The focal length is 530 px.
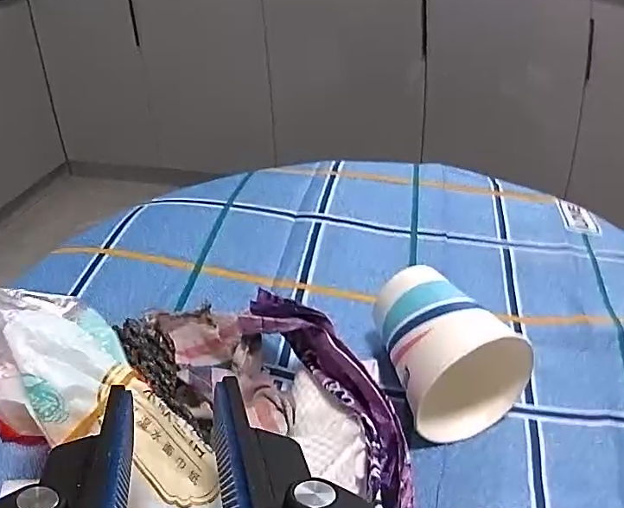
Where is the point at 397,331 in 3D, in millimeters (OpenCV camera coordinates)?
(48, 42, 290)

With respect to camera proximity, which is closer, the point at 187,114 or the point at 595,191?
the point at 595,191

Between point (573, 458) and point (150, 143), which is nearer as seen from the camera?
point (573, 458)

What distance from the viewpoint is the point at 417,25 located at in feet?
4.058

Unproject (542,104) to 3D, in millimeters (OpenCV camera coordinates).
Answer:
(612, -371, 1251)

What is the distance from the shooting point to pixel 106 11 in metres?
1.413

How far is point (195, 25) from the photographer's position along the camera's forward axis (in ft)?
4.551

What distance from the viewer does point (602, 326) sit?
335mm

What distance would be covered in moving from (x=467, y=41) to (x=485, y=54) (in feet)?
0.177

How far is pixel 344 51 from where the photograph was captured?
132.7 cm

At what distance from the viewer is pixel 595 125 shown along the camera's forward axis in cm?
123.0

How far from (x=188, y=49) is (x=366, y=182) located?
3.780 ft

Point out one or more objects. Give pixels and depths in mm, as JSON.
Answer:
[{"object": "soft tissue pack", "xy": [168, 467], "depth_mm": 108}]

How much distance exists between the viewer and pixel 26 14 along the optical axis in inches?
57.11

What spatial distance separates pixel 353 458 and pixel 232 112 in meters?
1.409

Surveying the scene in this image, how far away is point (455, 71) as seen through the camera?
1276mm

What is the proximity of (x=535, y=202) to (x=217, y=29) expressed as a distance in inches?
46.25

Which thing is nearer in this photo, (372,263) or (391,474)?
(391,474)
